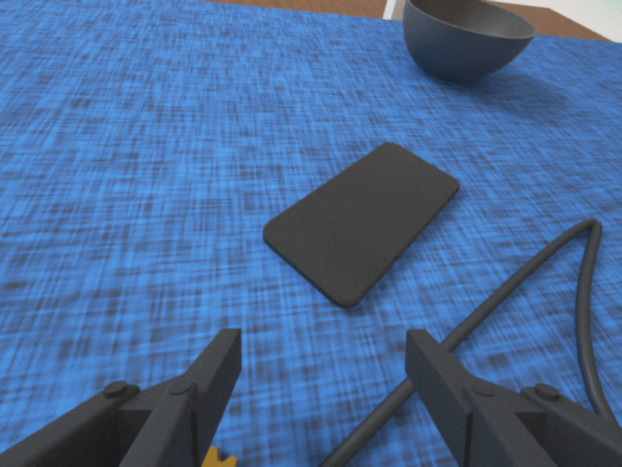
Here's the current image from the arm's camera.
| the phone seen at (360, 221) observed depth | 18.3cm |
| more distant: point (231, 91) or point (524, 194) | point (231, 91) |
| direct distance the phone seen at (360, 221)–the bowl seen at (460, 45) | 24.1cm |
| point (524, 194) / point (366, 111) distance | 15.4cm |
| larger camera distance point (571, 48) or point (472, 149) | point (571, 48) |
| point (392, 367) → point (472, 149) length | 21.9cm |
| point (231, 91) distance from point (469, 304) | 26.3cm |
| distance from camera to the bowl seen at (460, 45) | 29.2cm |
